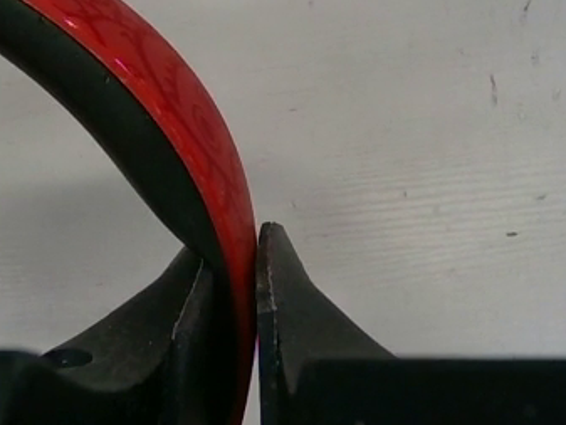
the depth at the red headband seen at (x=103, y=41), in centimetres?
10.0 cm
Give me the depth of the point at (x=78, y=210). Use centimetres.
34.4 cm
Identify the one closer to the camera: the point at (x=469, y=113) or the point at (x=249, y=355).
the point at (x=249, y=355)
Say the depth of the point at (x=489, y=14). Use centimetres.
31.5 cm
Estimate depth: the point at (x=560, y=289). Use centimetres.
29.7 cm
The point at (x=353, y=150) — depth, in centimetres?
32.0 cm
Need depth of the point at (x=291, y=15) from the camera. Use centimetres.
33.3 cm
